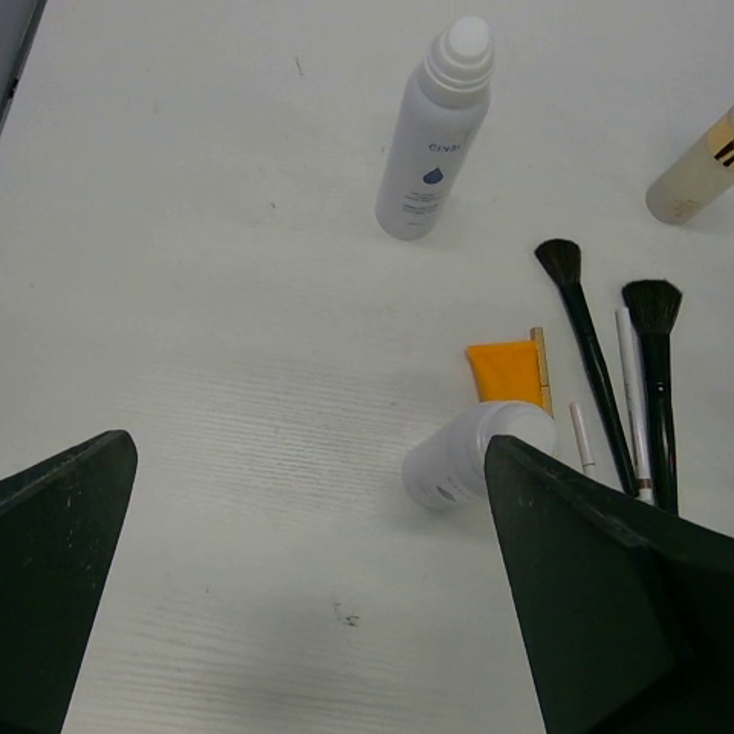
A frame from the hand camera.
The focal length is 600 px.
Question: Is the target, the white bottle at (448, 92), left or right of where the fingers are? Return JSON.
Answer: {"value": "right"}

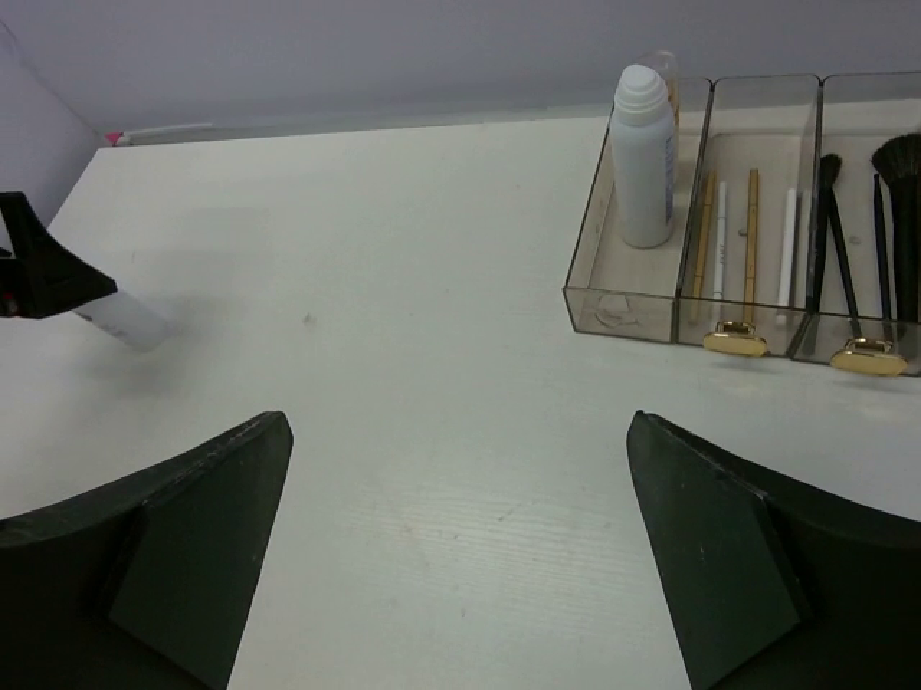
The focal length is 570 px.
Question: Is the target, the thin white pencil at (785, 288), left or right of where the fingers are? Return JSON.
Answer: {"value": "right"}

